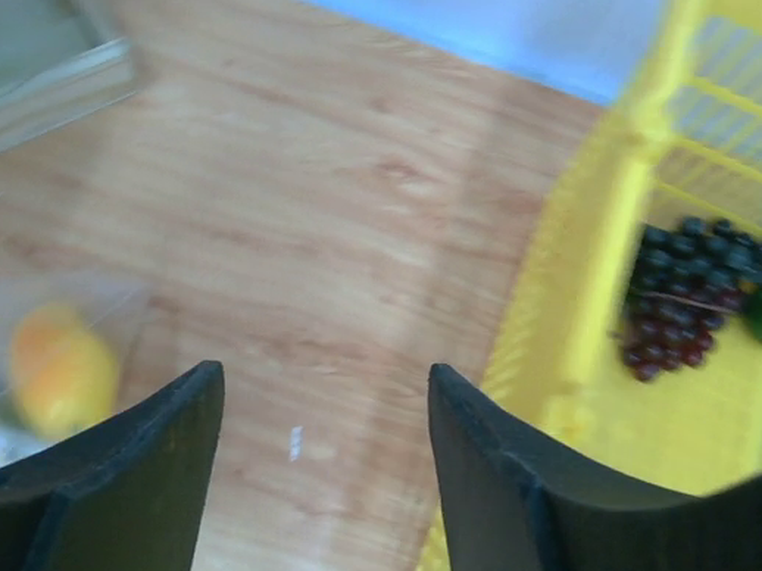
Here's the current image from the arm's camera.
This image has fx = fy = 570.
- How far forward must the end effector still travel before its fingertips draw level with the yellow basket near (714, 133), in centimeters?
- 28.9 cm
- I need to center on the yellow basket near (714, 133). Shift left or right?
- right
